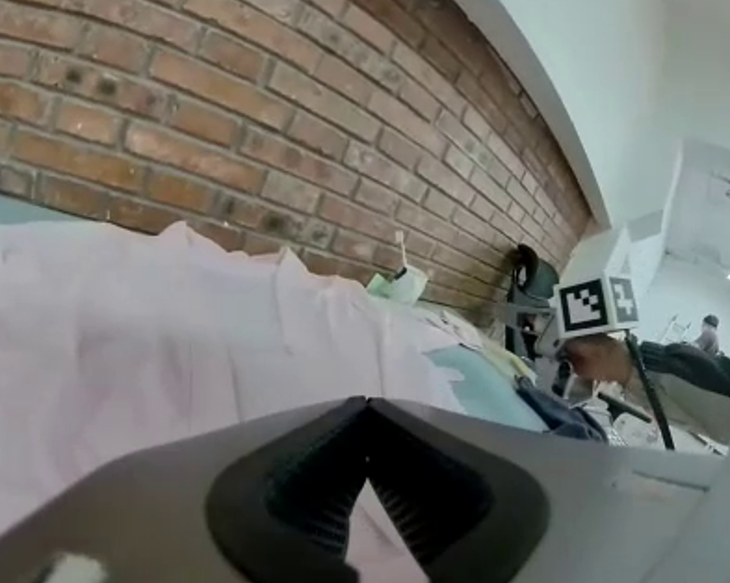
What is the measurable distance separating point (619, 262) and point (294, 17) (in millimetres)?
1951

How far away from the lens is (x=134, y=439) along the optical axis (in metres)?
0.136

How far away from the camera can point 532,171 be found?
2.699 ft

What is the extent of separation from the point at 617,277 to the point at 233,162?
1.856 ft

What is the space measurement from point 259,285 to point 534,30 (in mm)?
766

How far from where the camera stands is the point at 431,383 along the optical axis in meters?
0.346

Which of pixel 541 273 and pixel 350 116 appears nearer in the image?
pixel 350 116

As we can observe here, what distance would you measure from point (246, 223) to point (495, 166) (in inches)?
27.03

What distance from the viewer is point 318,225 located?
547 mm

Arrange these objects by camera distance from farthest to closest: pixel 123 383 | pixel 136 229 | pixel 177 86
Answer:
1. pixel 136 229
2. pixel 177 86
3. pixel 123 383

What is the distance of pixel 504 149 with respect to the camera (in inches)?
27.84

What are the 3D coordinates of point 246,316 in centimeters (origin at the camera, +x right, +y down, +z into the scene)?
(-14.4, 3.2, 32.6)

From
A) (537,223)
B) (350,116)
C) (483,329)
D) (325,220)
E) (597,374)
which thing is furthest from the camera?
(483,329)

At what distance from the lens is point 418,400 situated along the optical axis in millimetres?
307

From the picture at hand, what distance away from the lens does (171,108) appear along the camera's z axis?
322 mm

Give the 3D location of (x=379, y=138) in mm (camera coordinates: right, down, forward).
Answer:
(31, -311, 517)

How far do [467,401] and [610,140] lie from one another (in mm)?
1131

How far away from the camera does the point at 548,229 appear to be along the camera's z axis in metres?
1.062

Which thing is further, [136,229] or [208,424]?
[136,229]

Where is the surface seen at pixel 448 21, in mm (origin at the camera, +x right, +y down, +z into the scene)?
(188, -590, 442)

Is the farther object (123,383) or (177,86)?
(177,86)

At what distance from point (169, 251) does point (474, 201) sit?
0.740 m

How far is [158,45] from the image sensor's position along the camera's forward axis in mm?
263
